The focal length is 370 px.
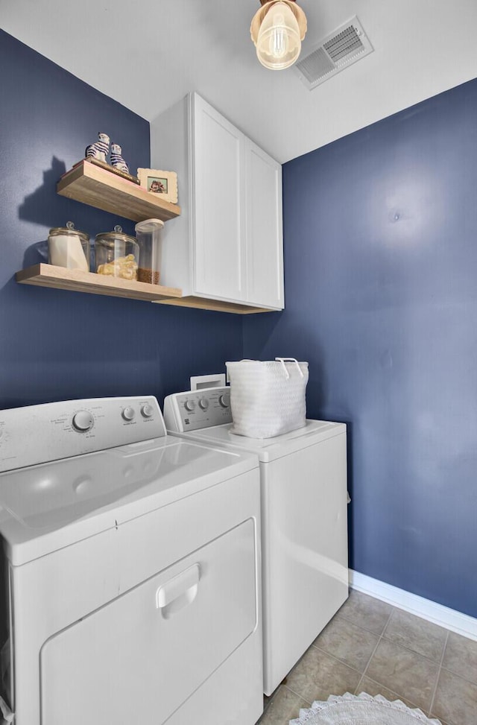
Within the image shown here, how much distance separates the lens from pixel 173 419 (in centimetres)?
170

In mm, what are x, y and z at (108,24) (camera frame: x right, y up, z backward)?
(-473, 1229, -1334)

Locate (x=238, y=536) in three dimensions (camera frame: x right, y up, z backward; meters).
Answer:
(0.00, -0.54, -1.13)

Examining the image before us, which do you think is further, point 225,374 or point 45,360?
point 225,374

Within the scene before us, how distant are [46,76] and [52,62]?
69mm

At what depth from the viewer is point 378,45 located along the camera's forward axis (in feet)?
4.69

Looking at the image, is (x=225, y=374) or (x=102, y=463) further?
(x=225, y=374)

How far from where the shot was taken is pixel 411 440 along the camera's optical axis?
1.79 meters

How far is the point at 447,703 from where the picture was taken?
131 centimetres

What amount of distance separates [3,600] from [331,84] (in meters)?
2.11

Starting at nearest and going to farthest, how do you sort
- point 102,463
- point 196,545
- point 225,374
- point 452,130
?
point 196,545
point 102,463
point 452,130
point 225,374

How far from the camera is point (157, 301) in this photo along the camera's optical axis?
186 cm

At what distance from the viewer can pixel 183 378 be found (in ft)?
6.64

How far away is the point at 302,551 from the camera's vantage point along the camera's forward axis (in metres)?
1.47

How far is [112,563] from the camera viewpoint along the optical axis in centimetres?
79

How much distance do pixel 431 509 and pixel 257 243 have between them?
1.61 m

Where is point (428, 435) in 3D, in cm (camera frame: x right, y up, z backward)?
(90, -35, -174)

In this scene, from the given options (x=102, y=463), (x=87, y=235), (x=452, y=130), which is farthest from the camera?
(x=452, y=130)

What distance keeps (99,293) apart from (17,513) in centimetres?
104

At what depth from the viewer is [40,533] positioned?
0.71 m

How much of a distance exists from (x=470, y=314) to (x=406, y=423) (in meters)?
0.58

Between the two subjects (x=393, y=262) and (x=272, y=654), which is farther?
(x=393, y=262)

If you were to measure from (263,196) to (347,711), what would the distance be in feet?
7.61
